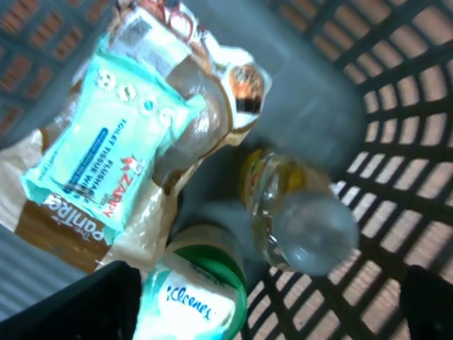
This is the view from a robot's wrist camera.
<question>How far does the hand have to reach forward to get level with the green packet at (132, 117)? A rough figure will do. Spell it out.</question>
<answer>twelve centimetres</answer>
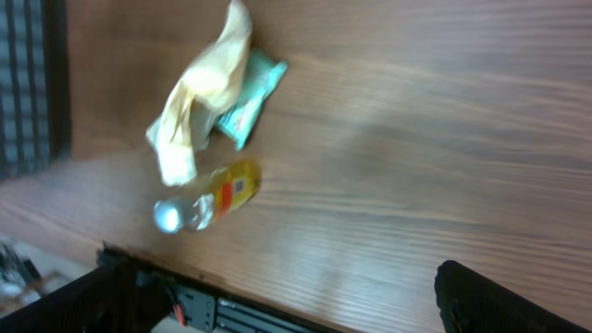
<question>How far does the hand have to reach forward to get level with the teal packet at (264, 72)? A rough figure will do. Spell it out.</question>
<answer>thirty-one centimetres</answer>
